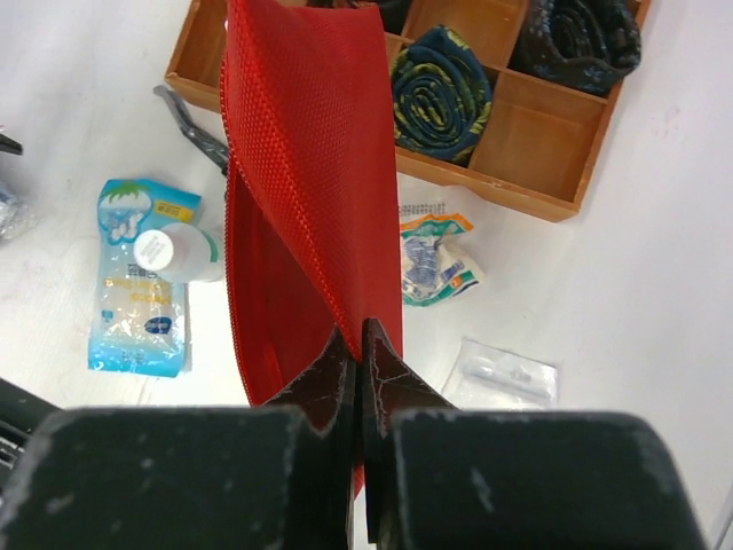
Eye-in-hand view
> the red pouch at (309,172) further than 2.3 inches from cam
Yes.
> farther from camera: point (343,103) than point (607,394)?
No.
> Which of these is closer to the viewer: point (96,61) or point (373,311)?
point (373,311)
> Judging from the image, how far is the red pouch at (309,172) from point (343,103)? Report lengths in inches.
1.1
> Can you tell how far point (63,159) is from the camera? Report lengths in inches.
16.1
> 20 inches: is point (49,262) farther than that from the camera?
No.
